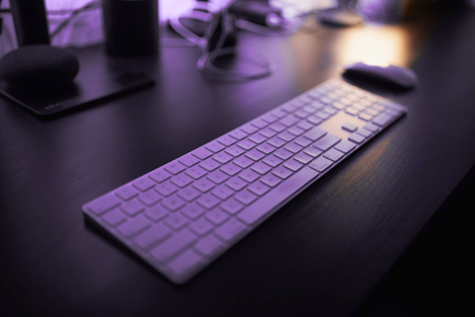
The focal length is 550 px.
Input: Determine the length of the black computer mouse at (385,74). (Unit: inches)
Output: 3.9 inches
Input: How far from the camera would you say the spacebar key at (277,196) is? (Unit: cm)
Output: 51.7 centimetres
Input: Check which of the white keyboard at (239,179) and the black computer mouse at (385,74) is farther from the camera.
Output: the black computer mouse
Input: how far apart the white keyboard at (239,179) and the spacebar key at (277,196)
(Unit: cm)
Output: 4.0 centimetres
